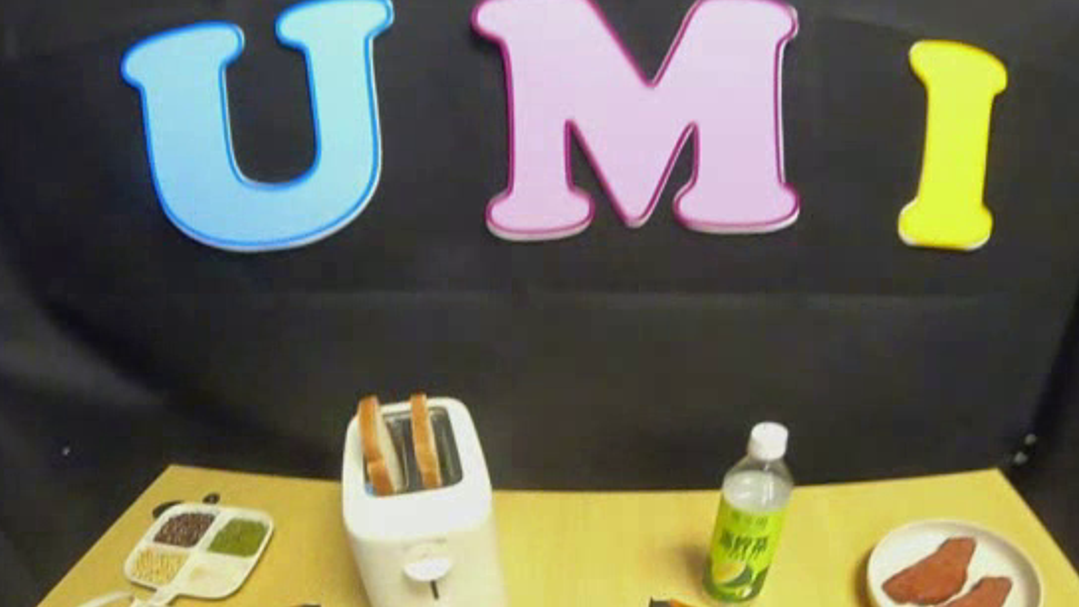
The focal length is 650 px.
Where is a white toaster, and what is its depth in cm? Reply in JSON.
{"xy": [423, 530], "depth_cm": 46.8}
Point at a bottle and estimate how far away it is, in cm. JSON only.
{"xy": [758, 486], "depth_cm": 48.4}
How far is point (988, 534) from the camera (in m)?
0.528
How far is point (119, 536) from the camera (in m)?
0.652
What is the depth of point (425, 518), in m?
0.475
